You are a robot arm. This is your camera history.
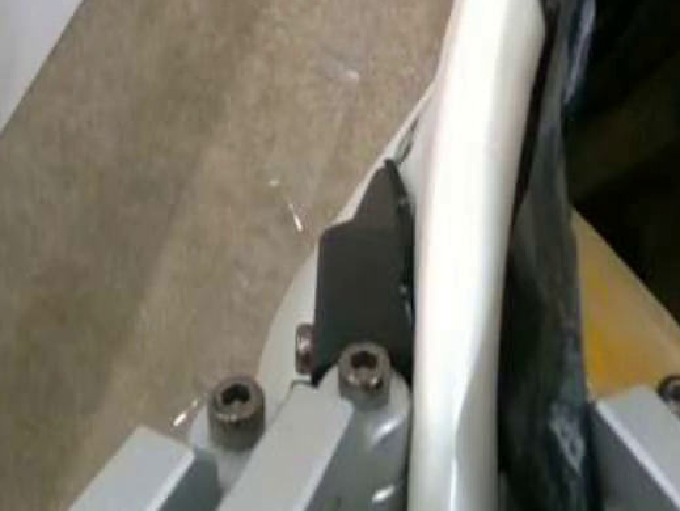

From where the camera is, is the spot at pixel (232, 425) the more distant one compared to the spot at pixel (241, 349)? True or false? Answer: False
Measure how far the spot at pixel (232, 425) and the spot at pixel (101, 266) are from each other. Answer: 17.6 inches
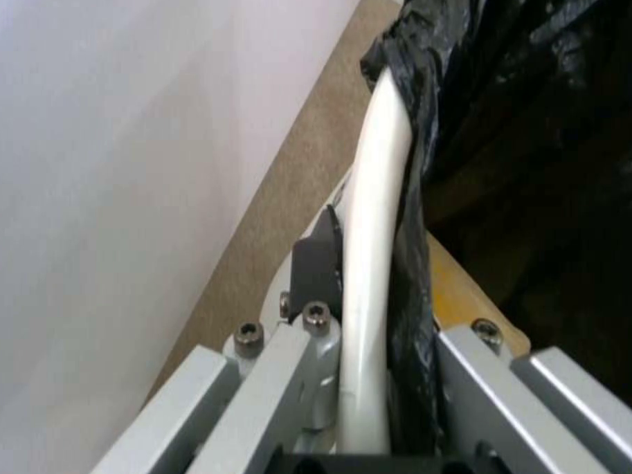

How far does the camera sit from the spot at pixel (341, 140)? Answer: 26.9 inches
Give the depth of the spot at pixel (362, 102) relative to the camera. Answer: 29.4 inches
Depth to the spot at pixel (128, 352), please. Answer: 14.0 inches
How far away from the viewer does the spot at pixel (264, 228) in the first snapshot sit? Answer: 22.5 inches
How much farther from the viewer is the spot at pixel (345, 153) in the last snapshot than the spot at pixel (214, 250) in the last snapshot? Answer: 7.8 inches
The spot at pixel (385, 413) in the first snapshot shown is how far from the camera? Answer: 3.8 inches
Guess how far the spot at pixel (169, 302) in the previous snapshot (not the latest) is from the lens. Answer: 20.6 inches
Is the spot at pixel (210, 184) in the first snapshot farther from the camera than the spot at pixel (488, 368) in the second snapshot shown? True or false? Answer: True
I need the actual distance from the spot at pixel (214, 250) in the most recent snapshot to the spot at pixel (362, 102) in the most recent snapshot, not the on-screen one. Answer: 17.2 inches
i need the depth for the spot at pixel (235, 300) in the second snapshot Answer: 19.1 inches
